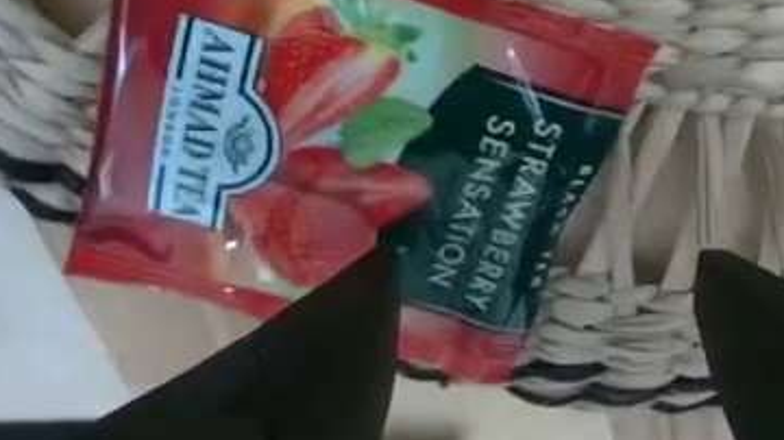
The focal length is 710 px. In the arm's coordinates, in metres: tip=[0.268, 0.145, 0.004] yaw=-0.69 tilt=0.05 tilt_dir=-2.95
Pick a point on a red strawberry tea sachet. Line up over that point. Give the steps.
Red strawberry tea sachet: pixel (356, 105)
Going straight down, the gripper lands at: (550, 272)
Offset right in the picture: about -0.028 m
Offset up in the picture: about 0.028 m
Picture right, in the arm's axes = (cos(yaw), sin(yaw)) = (cos(-0.69), sin(-0.69)) = (0.771, -0.637)
Picture up, in the arm's axes = (-sin(yaw), cos(yaw)) = (0.637, 0.771)
Move = offset right * picture right + offset up * picture up = -0.028 * (0.771, -0.637) + 0.028 * (0.637, 0.771) = (-0.004, 0.039) m
Goal = tip + move = (0.268, 0.145) + (-0.004, 0.039) = (0.264, 0.184) m
Distance to move = sqrt((-0.004)^2 + 0.039^2) = 0.039 m
Lined up already (within 0.02 m)? 0.039 >= 0.02, so no
